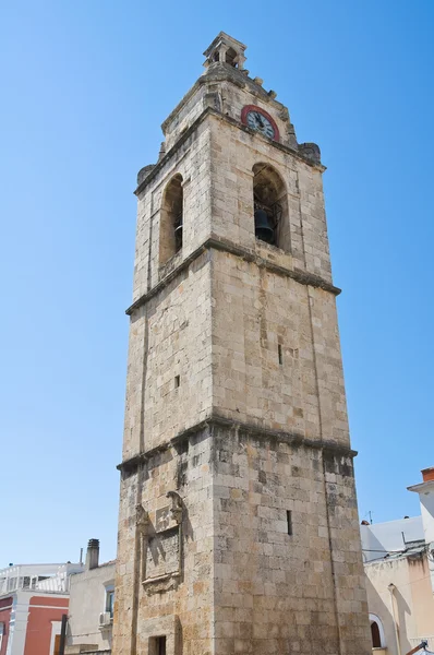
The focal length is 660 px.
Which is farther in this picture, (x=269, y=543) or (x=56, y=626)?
(x=56, y=626)

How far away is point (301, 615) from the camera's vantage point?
448 inches

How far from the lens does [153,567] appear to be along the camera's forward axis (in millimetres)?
12438

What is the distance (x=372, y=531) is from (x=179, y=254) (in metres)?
19.4

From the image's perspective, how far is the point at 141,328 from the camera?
15531 millimetres

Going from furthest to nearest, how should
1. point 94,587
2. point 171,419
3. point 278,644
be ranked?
point 94,587, point 171,419, point 278,644

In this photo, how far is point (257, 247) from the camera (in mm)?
14398

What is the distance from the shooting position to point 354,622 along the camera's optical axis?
12070 millimetres

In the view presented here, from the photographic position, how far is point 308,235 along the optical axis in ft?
51.9

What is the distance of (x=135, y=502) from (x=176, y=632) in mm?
2998

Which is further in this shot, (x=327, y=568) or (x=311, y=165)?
(x=311, y=165)

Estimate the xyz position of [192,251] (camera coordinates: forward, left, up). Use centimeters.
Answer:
(1409, 52, 162)

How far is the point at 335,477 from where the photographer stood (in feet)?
42.8

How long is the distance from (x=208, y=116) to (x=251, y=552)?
9592 millimetres

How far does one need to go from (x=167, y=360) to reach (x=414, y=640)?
12.7 meters

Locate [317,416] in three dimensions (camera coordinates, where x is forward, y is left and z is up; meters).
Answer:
(13.50, -2.06, -1.82)

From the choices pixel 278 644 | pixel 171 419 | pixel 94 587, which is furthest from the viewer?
pixel 94 587

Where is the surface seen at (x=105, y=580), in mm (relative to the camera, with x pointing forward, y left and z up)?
(24359, 4121, -9308)

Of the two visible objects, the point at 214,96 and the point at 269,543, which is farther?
the point at 214,96

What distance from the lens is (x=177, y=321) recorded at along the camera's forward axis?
46.4 feet

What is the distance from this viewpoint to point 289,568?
11555 mm

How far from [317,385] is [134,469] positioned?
13.9ft

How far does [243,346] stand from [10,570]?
88.4 feet
